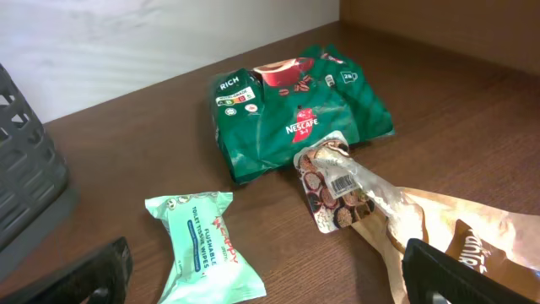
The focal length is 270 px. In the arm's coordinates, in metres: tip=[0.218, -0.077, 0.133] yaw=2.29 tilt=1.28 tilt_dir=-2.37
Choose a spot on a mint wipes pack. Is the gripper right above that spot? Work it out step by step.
Mint wipes pack: pixel (202, 245)
Where the gripper would land: below the picture
Error right in the picture ≈ -0.068 m
Error up in the picture ≈ 0.064 m
Picture right, in the arm's axes = (cos(yaw), sin(yaw)) = (cos(2.29), sin(2.29)) = (-0.659, 0.752)
Picture up, in the arm's axes = (-sin(yaw), cos(yaw)) = (-0.752, -0.659)
Move = error right × picture right + error up × picture up = -0.068 × (-0.659, 0.752) + 0.064 × (-0.752, -0.659) = (-0.003, -0.093) m
New position = tip + move = (0.218, -0.077) + (-0.003, -0.093) = (0.215, -0.170) m
Length of the move = √((-0.003)² + (-0.093)²) = 0.093 m
Lined up (within 0.02 m)? 0.093 ≥ 0.02, so no
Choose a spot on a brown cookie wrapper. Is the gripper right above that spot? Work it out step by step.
Brown cookie wrapper: pixel (477, 252)
Where the gripper would land: below the picture
Error right in the picture ≈ 0.139 m
Error up in the picture ≈ 0.057 m
Picture right, in the arm's axes = (cos(yaw), sin(yaw)) = (cos(2.29), sin(2.29)) = (-0.659, 0.752)
Picture up, in the arm's axes = (-sin(yaw), cos(yaw)) = (-0.752, -0.659)
Move = error right × picture right + error up × picture up = 0.139 × (-0.659, 0.752) + 0.057 × (-0.752, -0.659) = (-0.134, 0.067) m
New position = tip + move = (0.218, -0.077) + (-0.134, 0.067) = (0.084, -0.010) m
Length of the move = √((-0.134)² + 0.067²) = 0.150 m
Lined up (within 0.02 m)? 0.150 ≥ 0.02, so no
